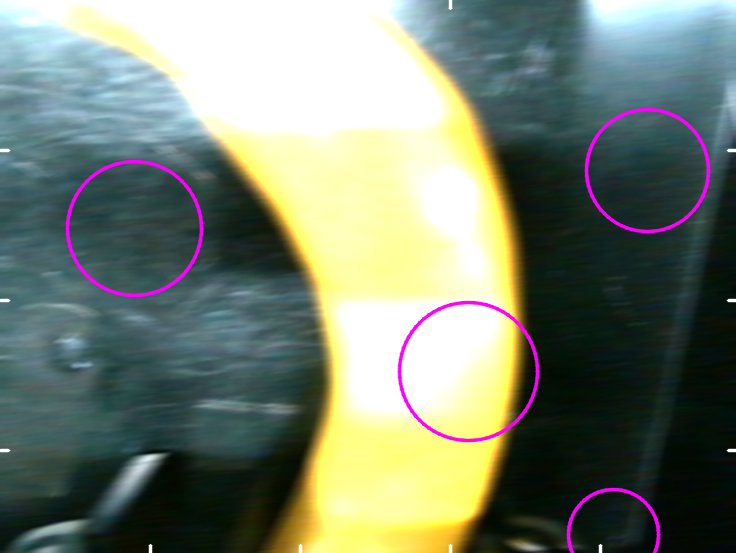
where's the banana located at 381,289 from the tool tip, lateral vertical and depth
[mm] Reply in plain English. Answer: 16 millimetres right, 61 millimetres up and 60 millimetres back, gripper frame.
